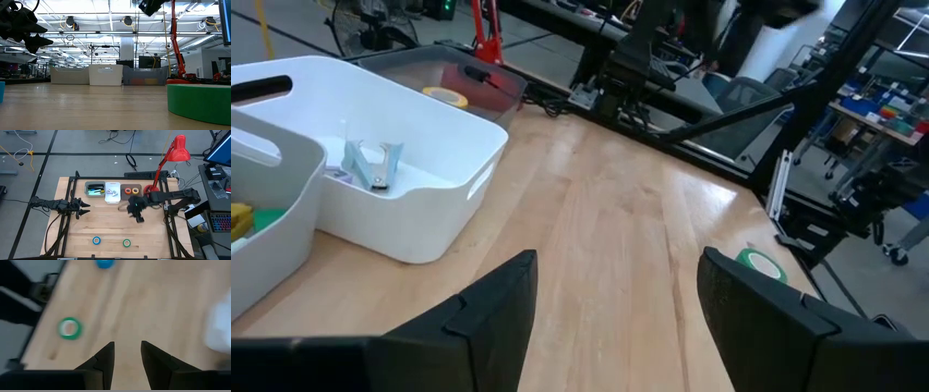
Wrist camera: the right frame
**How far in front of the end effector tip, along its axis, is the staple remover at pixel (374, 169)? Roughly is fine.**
That'd be 9 in.

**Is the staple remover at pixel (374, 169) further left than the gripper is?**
Yes.

